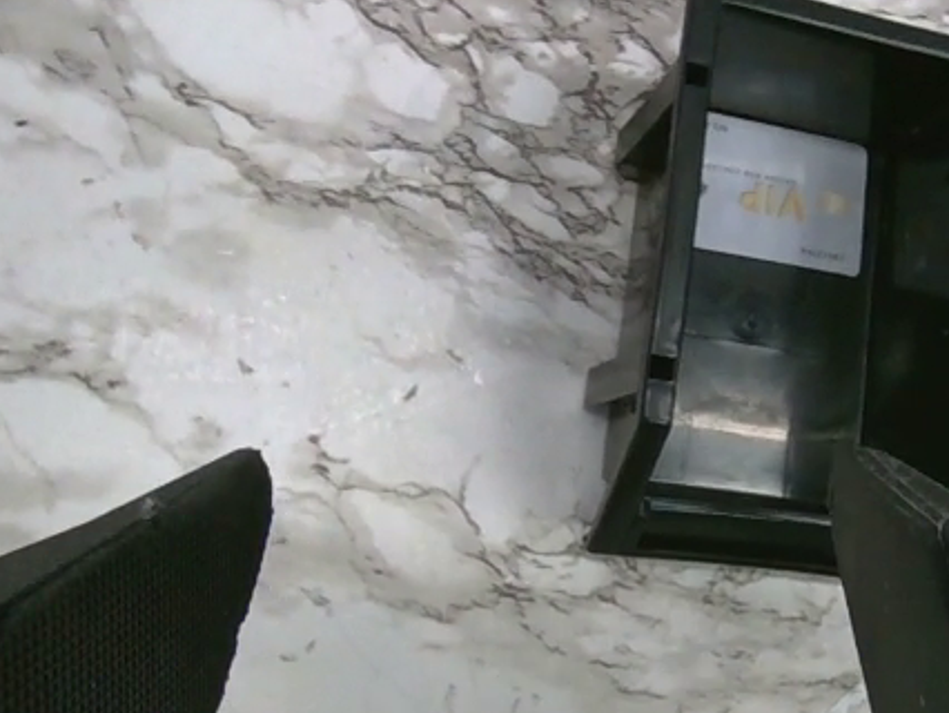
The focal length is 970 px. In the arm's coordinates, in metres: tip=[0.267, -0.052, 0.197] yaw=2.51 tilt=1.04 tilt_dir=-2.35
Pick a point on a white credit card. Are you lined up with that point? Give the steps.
White credit card: at (780, 179)
Going straight down, the gripper lands at: (438, 479)
Offset right in the image ≈ 0.129 m
Offset up in the image ≈ 0.114 m
Image right, in the arm's axes = (cos(yaw), sin(yaw)) = (cos(2.51), sin(2.51)) = (-0.807, 0.590)
Image up, in the arm's axes = (-sin(yaw), cos(yaw)) = (-0.590, -0.807)
Move = offset right * image right + offset up * image up = 0.129 * (-0.807, 0.590) + 0.114 * (-0.590, -0.807) = (-0.171, -0.016) m
New position = tip + move = (0.267, -0.052) + (-0.171, -0.016) = (0.096, -0.068) m
Length of the move = sqrt((-0.171)^2 + (-0.016)^2) = 0.172 m
Lined up (within 0.02 m)? 0.172 >= 0.02, so no
